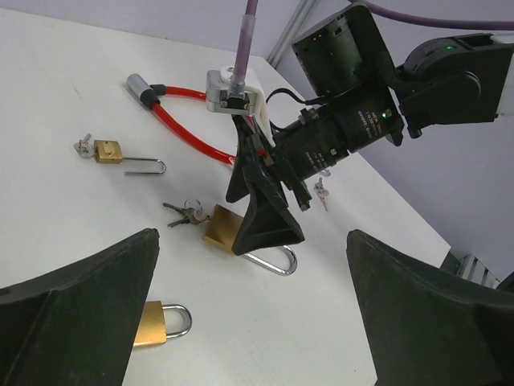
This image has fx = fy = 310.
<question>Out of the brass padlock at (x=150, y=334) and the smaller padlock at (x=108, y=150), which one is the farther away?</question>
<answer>I'd go with the smaller padlock.</answer>
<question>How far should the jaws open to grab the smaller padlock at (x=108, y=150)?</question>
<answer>About 2.8 centimetres.</answer>
